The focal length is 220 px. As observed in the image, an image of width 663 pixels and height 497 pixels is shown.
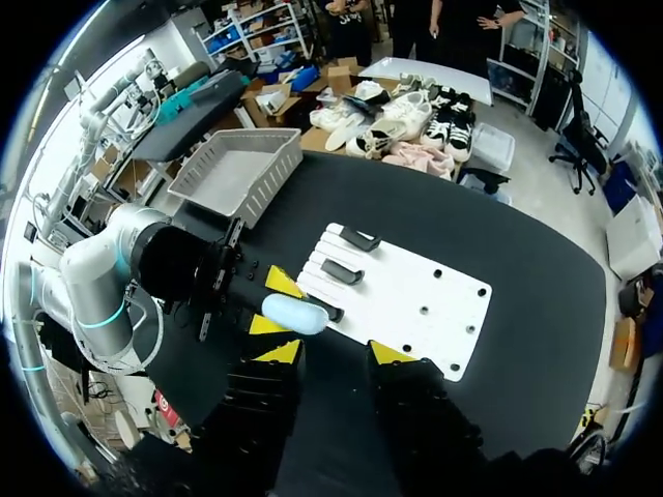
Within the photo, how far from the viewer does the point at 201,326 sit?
0.19m

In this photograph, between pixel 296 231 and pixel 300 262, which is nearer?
pixel 300 262

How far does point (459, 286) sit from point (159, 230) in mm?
377

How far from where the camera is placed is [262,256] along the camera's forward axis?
1.298 feet

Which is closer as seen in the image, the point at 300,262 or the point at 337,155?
the point at 300,262

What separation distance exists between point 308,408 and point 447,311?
0.26m

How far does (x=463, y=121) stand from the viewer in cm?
64.6

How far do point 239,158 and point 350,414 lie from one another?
66.8cm

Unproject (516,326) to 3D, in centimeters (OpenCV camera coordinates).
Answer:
(29.4, 10.9, 25.4)

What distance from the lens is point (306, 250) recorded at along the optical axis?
1.249 feet

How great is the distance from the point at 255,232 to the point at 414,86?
1.10 meters

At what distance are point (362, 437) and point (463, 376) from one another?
17.6cm

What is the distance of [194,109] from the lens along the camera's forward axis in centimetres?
102.0

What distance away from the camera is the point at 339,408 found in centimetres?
27.0

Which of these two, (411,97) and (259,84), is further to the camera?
(259,84)

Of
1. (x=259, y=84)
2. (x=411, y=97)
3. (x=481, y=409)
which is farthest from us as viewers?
(x=259, y=84)

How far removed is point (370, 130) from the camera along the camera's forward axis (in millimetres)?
669

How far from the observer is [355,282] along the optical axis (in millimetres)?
302

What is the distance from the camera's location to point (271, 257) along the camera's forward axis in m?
0.39

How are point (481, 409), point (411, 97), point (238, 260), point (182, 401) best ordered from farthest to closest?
point (411, 97)
point (182, 401)
point (481, 409)
point (238, 260)

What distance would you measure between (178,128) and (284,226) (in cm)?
127.1

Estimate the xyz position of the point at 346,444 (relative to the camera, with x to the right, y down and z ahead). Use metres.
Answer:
(0.016, 0.281, 0.244)

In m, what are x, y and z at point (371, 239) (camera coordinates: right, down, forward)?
(0.058, -0.033, 0.353)
